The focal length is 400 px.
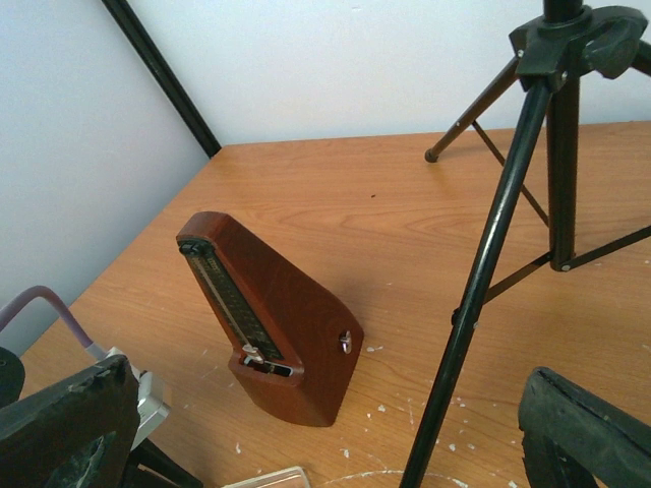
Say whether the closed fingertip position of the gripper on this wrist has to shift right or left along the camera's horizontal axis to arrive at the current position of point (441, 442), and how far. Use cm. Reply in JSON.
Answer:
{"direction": "right", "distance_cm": 8.8}

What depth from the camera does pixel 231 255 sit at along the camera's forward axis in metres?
0.270

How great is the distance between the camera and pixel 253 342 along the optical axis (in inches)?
12.67

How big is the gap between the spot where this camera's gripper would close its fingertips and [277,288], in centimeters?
20.9

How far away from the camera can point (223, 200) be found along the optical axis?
0.708 meters

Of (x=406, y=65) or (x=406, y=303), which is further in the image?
(x=406, y=65)

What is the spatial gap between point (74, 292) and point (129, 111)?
1.194ft

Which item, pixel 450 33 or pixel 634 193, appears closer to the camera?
pixel 634 193

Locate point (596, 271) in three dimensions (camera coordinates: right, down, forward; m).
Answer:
(0.242, 0.027, 0.352)

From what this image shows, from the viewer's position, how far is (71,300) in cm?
73.1

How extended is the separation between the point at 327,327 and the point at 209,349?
0.190 m

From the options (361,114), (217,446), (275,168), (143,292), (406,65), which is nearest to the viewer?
(217,446)

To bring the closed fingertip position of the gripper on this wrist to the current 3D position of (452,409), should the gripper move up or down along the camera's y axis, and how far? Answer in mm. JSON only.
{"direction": "down", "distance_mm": 102}

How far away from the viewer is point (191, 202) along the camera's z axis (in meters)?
0.749

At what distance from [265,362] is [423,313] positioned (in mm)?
160

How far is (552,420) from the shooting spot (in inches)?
3.15

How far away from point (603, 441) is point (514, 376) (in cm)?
28.2

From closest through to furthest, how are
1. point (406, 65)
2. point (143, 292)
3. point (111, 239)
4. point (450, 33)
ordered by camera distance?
point (450, 33) < point (406, 65) < point (143, 292) < point (111, 239)

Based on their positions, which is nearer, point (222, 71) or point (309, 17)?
point (309, 17)

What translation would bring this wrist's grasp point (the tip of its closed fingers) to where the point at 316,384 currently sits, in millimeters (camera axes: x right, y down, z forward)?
(-8, 86, 234)

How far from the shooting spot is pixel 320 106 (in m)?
0.679

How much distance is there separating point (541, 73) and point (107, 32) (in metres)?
0.797

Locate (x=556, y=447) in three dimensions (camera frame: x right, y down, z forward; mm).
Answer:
(47, 41, 79)

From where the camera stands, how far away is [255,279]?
28.5cm

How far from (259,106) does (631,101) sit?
57.1cm

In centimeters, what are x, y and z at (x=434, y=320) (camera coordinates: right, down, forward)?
(10.5, 7.5, 38.0)

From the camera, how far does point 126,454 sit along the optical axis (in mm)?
91
